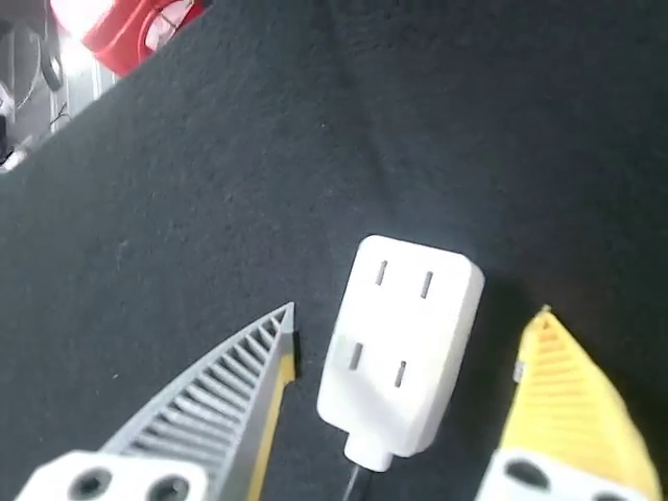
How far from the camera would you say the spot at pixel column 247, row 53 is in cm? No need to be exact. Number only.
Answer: 19
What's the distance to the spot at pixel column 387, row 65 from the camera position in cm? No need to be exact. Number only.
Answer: 16
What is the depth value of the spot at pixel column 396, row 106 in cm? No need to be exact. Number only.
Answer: 16
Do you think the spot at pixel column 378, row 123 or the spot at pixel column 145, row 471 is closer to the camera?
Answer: spot at pixel column 145, row 471
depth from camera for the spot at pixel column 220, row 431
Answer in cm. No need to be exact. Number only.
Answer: 9
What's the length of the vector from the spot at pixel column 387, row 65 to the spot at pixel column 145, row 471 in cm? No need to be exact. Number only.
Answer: 14
